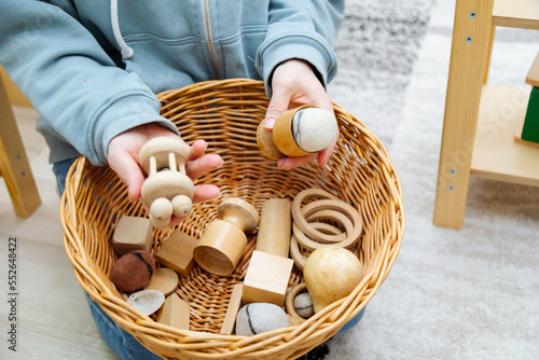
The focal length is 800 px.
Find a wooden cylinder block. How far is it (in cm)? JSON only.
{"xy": [275, 227], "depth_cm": 92.8}
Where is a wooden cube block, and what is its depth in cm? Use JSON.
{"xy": [266, 278], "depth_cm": 85.8}
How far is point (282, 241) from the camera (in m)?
0.92
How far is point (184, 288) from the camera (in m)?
0.92
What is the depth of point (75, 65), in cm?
89.9
